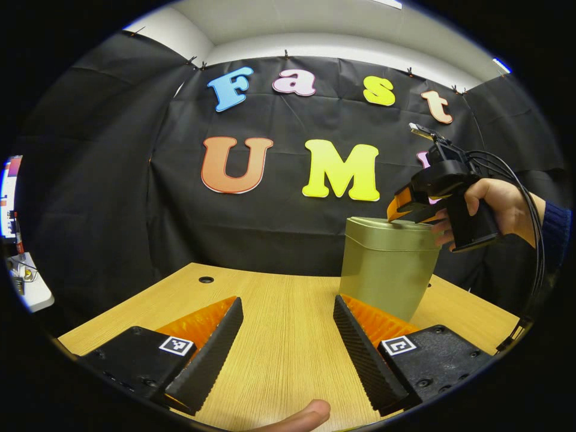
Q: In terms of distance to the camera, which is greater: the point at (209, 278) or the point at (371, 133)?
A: point at (371, 133)
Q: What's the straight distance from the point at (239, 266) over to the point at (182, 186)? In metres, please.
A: 0.432
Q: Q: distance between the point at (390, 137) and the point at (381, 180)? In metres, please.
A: 0.269
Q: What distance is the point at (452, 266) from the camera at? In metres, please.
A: 0.638
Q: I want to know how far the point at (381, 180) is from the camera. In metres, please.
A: 0.763
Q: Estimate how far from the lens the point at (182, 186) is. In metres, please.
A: 0.681
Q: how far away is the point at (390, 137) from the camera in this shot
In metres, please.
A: 0.767
